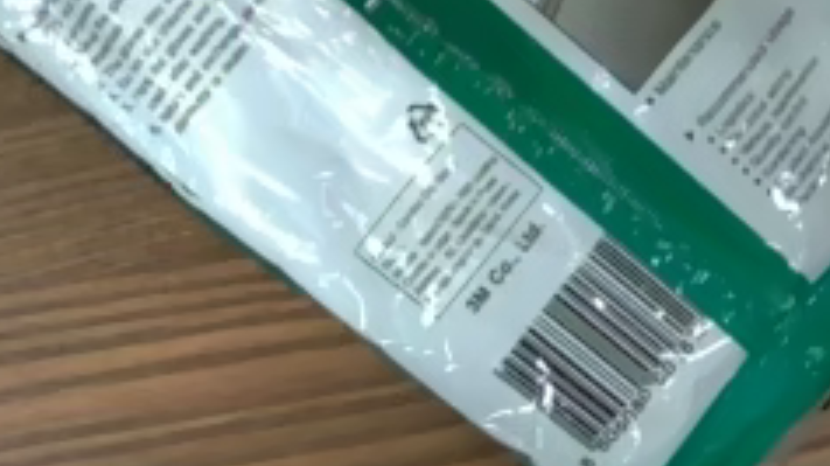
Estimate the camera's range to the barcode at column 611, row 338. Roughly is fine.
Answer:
Close to 23 cm.
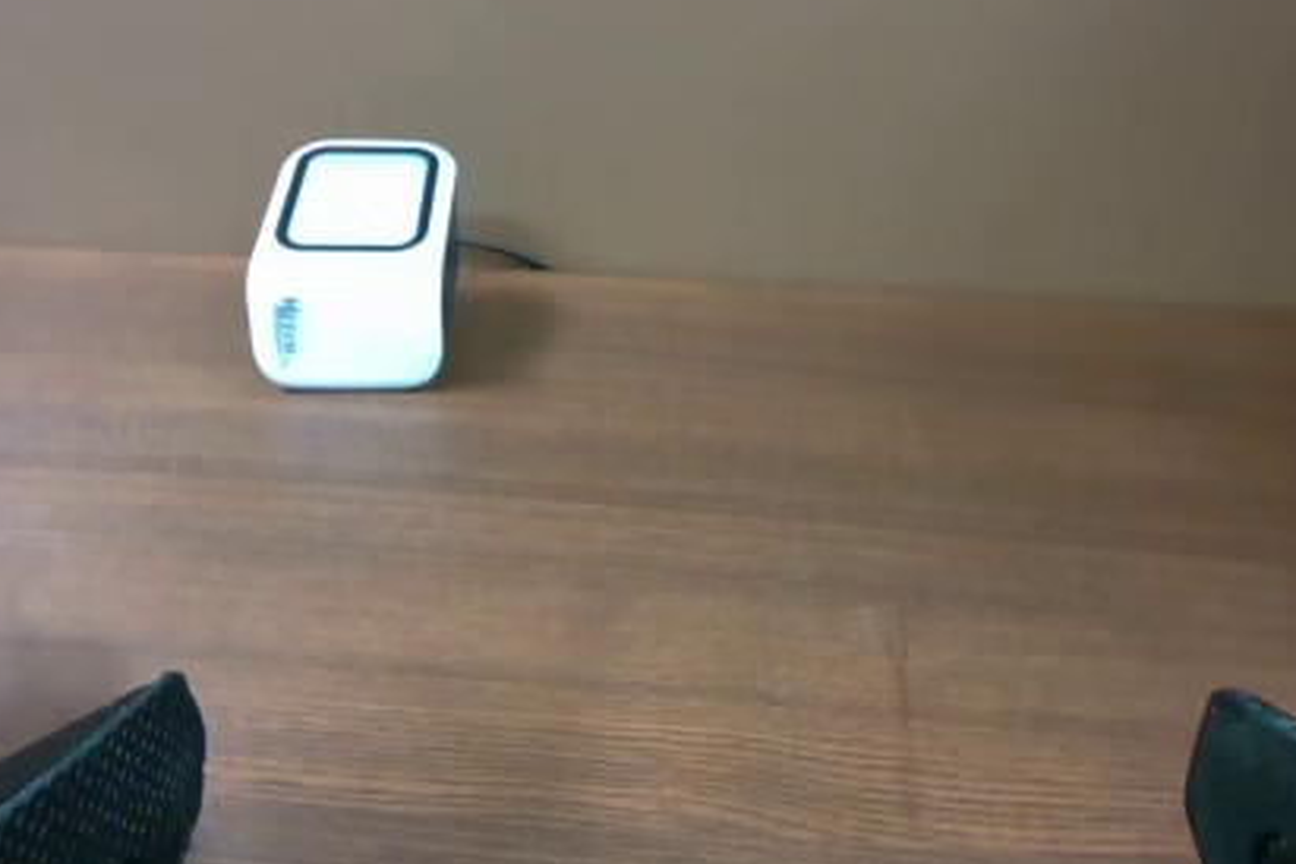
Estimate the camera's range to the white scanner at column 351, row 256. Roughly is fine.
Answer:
Close to 48 cm.
